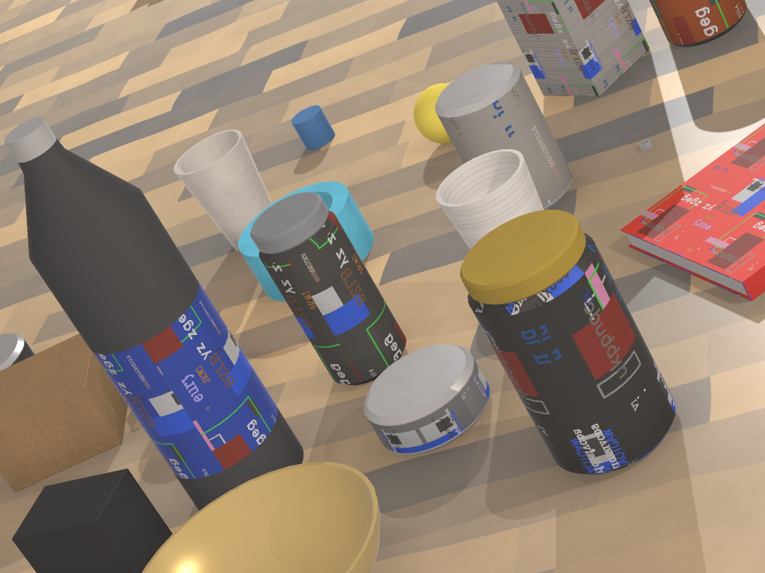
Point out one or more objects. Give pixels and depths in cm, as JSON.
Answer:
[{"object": "cup", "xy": [224, 182], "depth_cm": 165.7}, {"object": "box", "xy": [56, 412], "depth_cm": 149.0}]

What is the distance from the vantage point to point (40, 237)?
1238mm

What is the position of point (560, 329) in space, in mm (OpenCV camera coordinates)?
(105, 25, 1109)

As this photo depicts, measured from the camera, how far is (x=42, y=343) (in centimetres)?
174.7

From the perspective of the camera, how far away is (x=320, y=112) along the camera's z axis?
1.81 metres

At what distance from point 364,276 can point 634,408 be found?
298mm

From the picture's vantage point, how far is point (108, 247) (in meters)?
1.23

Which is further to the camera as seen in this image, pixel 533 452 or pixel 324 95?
pixel 324 95

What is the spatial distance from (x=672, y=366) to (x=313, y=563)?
269 mm

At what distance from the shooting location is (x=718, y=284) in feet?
4.21

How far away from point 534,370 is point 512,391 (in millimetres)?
170

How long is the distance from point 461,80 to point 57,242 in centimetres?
40.6

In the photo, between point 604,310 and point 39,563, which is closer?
point 604,310

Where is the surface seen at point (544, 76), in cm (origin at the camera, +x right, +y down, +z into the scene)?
(14.3, -18.5, 165.4)

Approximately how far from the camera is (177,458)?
1.31 metres

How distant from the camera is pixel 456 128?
146.3cm

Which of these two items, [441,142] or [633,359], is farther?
[441,142]

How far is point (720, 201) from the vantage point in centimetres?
134.4
